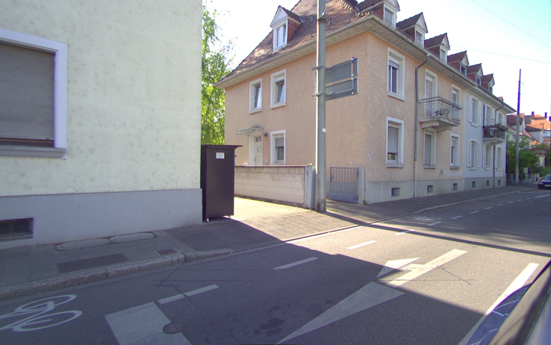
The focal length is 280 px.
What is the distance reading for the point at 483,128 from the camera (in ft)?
75.1

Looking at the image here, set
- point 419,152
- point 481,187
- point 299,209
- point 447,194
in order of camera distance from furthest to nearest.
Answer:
point 481,187
point 447,194
point 419,152
point 299,209

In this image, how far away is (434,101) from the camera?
55.7 ft

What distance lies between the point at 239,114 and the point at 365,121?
9.84m

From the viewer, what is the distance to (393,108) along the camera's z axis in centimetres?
1356

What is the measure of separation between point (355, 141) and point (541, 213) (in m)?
7.11

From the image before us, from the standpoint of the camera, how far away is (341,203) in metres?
11.6

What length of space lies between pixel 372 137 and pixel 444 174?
28.0 feet

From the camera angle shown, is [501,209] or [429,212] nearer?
[429,212]

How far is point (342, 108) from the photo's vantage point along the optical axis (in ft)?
42.8

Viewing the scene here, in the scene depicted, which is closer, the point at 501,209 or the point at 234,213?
the point at 234,213

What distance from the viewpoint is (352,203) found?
459 inches

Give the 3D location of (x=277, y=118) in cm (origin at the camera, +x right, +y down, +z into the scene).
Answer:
(33, -283, 1650)

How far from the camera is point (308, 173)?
1001 cm

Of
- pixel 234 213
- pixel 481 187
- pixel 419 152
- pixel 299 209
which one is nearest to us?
pixel 234 213

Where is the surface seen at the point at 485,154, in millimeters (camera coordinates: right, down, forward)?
(17506, -1182, 23362)

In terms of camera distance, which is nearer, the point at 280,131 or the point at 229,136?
the point at 280,131

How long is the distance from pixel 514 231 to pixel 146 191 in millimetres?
9059

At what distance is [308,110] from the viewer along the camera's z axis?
14690mm

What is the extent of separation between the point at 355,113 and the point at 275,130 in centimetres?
539

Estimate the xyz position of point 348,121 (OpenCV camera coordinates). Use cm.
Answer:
(344, -205, 1281)

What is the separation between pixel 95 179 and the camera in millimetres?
5755

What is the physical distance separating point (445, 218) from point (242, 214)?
260 inches
